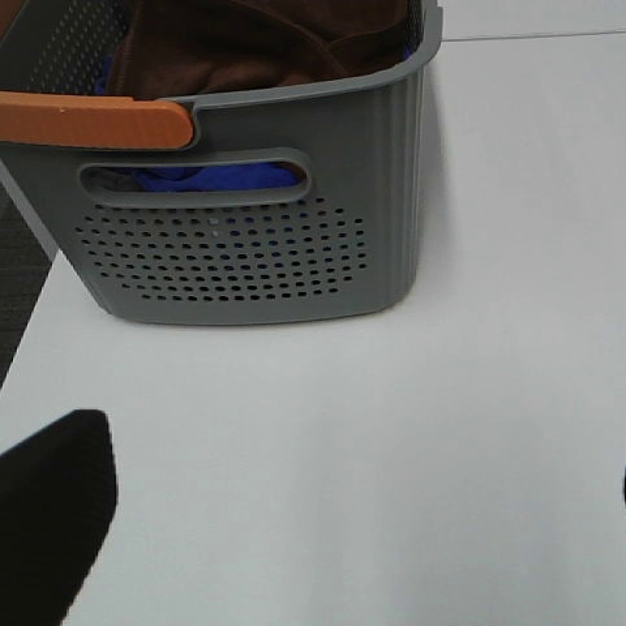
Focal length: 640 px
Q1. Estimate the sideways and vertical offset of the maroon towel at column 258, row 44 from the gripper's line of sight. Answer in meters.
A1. 0.075 metres to the left and 0.069 metres up, roughly.

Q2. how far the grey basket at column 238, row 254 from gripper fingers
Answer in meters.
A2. 0.277 metres.

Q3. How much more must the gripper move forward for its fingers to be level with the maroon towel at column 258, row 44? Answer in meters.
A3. Around 0.391 metres to go.

